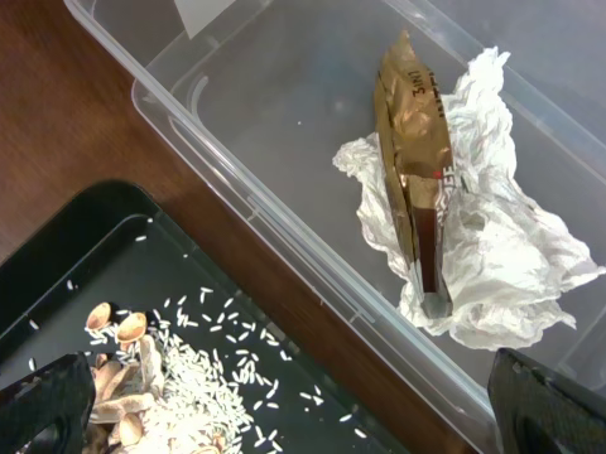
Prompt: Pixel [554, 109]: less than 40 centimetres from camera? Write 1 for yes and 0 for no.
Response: 1

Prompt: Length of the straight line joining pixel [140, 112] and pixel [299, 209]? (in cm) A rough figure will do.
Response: It comes to 12 centimetres.

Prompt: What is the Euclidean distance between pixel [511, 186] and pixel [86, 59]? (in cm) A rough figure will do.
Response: I'd say 29 centimetres.

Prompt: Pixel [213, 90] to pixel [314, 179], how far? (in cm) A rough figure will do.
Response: That's roughly 9 centimetres.

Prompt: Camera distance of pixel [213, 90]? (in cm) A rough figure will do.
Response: Approximately 27 centimetres.

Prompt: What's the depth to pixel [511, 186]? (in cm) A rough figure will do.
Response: Estimated at 25 centimetres.

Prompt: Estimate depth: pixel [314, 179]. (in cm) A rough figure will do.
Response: 26 centimetres from the camera.

